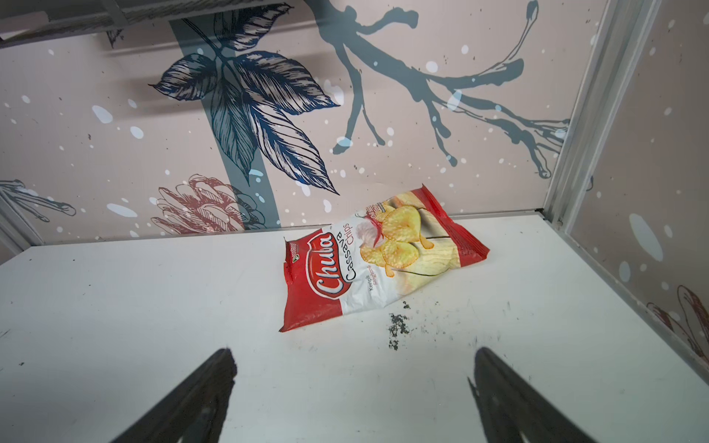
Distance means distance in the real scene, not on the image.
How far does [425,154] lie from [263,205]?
0.353 metres

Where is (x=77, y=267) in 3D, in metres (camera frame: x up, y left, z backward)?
(-0.094, 0.546, -0.491)

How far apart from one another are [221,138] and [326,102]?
22.1 cm

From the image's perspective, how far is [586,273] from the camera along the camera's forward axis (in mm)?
347

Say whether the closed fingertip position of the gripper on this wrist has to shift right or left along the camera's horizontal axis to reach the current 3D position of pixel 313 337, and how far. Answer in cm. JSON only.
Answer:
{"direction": "left", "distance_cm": 5.0}

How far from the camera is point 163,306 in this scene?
1.259 ft

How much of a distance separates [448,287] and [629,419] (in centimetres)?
18.8

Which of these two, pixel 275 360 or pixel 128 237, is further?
pixel 128 237

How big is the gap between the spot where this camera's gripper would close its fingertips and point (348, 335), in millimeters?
234

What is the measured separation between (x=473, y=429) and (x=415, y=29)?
18.68 inches

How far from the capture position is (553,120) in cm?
42.5

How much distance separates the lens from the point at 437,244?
33.0 centimetres

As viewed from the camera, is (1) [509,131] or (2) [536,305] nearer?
(2) [536,305]

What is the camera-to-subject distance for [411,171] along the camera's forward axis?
0.492m

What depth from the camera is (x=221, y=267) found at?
17.49 inches

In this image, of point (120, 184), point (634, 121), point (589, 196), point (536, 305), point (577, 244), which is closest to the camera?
point (536, 305)

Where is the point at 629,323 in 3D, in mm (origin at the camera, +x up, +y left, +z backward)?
(-115, -316, -285)

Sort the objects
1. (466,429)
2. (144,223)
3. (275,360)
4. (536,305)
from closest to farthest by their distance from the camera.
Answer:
(466,429), (275,360), (536,305), (144,223)

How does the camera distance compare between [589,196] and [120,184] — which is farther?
[120,184]

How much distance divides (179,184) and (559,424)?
647 millimetres

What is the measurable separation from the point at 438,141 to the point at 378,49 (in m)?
0.180

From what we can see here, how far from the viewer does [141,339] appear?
34.0cm

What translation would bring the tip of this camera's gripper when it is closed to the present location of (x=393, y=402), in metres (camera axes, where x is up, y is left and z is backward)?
(-0.123, -0.041, -0.153)

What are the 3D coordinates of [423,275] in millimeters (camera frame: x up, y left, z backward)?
(-72, -93, -328)

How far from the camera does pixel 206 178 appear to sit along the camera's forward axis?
52.6 centimetres

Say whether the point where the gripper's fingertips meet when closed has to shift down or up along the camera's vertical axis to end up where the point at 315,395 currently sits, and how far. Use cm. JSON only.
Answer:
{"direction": "down", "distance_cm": 12.5}

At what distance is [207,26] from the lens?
1.306 ft
